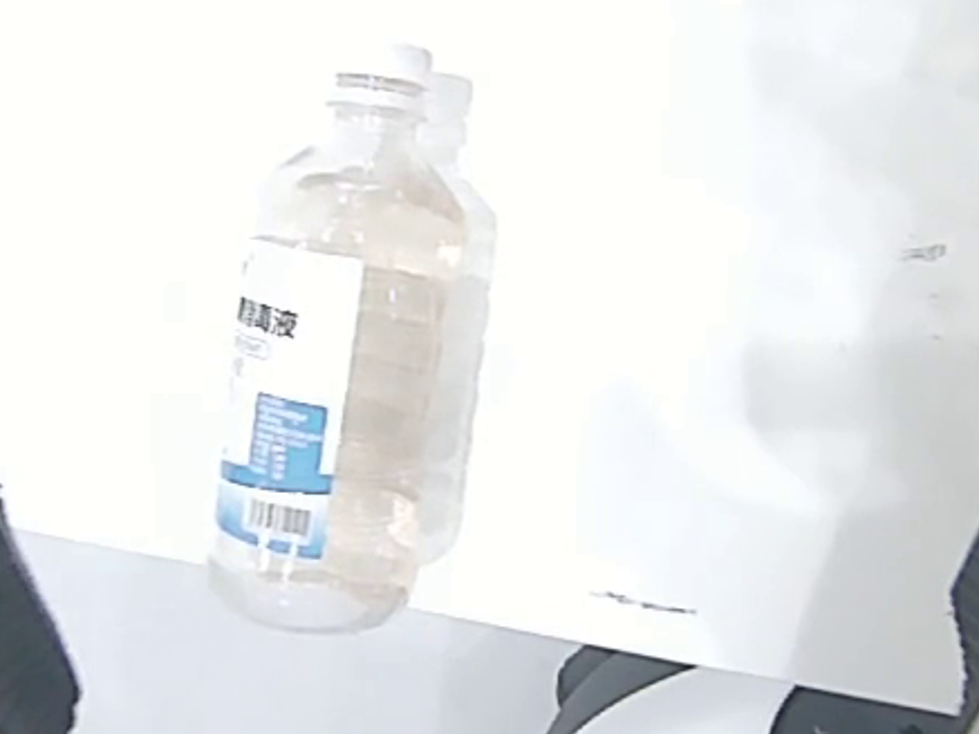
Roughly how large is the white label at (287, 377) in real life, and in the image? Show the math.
Physical span ~ 8.8 cm
Edges: (263, 547), (306, 252)
Span in pixels = sqrt((306 - 263)**2 + (547 - 252)**2) = 298 px
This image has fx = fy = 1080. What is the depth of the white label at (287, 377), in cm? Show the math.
Depth = focal length * physical span / span in pixels = 1080 * 8.8 / 298 = 31.9 cm
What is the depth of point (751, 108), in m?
0.344
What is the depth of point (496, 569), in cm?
37.5
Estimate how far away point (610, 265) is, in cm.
35.7
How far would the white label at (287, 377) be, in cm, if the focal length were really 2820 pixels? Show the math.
Depth = focal length * physical span / span in pixels = 2820 * 8.8 / 298 = 83.3 cm
